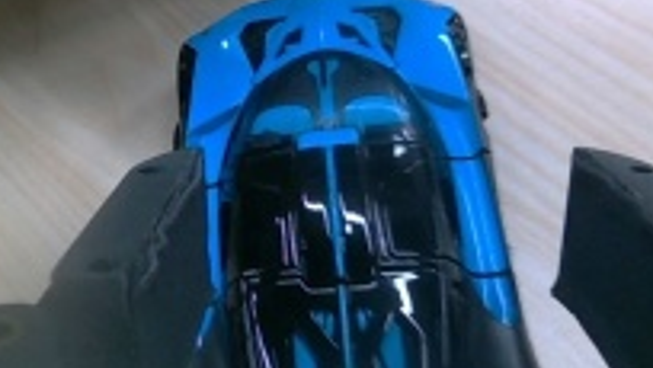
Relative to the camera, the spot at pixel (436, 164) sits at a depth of 13 cm.
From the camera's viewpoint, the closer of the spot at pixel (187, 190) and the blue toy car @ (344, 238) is the spot at pixel (187, 190).
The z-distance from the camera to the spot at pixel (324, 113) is 14 cm.
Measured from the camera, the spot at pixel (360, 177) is 13 cm away.
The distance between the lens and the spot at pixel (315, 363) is 11 cm.
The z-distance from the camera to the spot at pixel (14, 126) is 18 cm.
